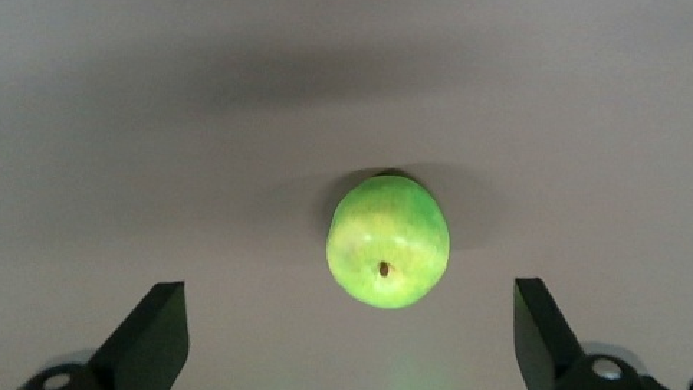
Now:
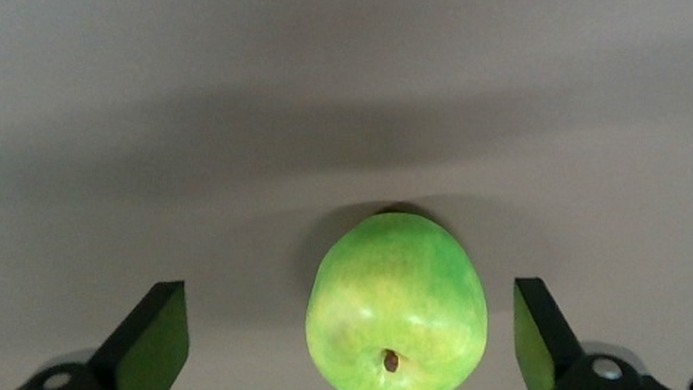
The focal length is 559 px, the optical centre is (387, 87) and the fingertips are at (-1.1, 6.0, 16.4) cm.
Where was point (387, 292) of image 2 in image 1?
[381, 222]
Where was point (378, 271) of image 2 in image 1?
[375, 209]
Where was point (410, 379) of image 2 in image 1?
[396, 281]
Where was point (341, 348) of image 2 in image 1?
[351, 261]
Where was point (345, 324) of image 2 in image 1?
[353, 244]
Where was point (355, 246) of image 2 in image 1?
[360, 195]
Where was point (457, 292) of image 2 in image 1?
[428, 224]
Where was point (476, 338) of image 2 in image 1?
[440, 254]
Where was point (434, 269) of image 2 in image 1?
[412, 208]
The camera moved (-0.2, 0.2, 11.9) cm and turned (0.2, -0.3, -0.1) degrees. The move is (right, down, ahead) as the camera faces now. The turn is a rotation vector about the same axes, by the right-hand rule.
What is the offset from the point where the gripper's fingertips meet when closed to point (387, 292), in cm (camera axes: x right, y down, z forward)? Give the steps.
Same point in image 1: (381, 222)
Lens distortion: small
With the camera's turn undone = (381, 222) rotated by (-0.2, 0.3, 0.1) degrees = (384, 224)
Disparity in y = 224 - 292 = -68 px
Pixels from centre = 224 - 87 = 137 px
Depth = (focal length * move down - pixels from centre * move ahead) / disparity = (559 * 0.2 - 137 * 11.9) / (-68) = (111.8 - 1630.3) / (-68) = -1518.5 / (-68) = 22.3 cm
Right of the camera = (x - centre x) * depth / focal length = (387 - 387) * 22.3 / 559 = 0.0 cm
Down from the camera = (y - centre y) * depth / focal length = (292 - 87) * 22.3 / 559 = 8.2 cm
From the fingertips = (right, down, depth) - fingertips = (0.0, 8.2, 22.3) - (-1.1, 6.0, 16.4) = (1.1, 2.2, 5.9) cm
Would closing now pinch that exact spot? no
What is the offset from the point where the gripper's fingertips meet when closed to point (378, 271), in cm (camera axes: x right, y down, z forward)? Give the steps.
Same point in image 1: (375, 209)
Lens distortion: small
With the camera's turn undone = (375, 209) rotated by (-0.2, 0.3, 0.1) degrees = (378, 211)
Disparity in y = 211 - 271 = -60 px
Pixels from centre = 211 - 87 = 124 px
Depth = (focal length * move down - pixels from centre * move ahead) / disparity = (559 * 0.2 - 124 * 11.9) / (-60) = (111.8 - 1475.6) / (-60) = -1363.8 / (-60) = 22.7 cm
Right of the camera = (x - centre x) * depth / focal length = (378 - 387) * 22.7 / 559 = -0.4 cm
Down from the camera = (y - centre y) * depth / focal length = (271 - 87) * 22.7 / 559 = 7.5 cm
From the fingertips = (right, down, depth) - fingertips = (-0.4, 7.5, 22.7) - (-1.1, 6.0, 16.4) = (0.7, 1.5, 6.3) cm
Would closing now pinch that exact spot? no
